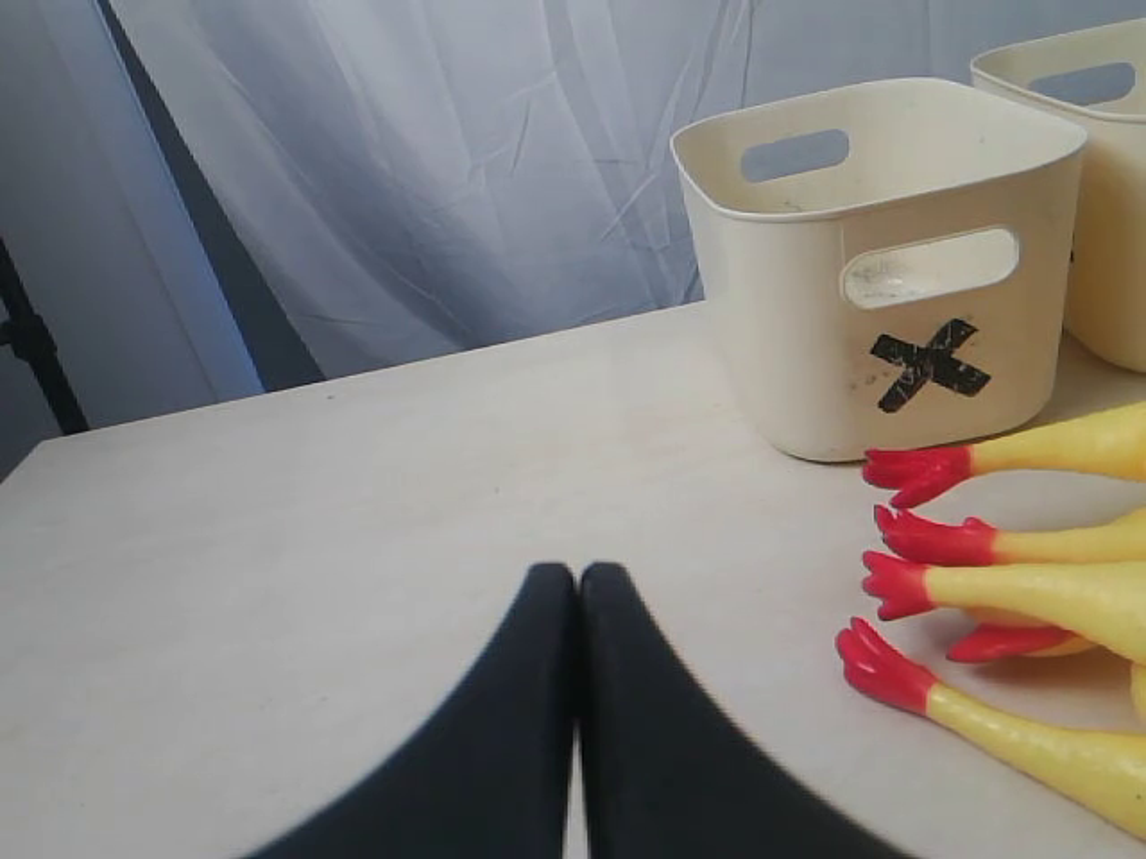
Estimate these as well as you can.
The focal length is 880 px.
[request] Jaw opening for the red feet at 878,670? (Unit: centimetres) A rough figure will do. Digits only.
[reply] 2
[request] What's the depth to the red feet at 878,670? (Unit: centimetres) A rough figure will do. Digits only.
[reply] 32
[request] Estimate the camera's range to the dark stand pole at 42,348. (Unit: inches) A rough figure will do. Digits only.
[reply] 31
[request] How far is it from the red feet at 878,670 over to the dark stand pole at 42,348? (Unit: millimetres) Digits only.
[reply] 745
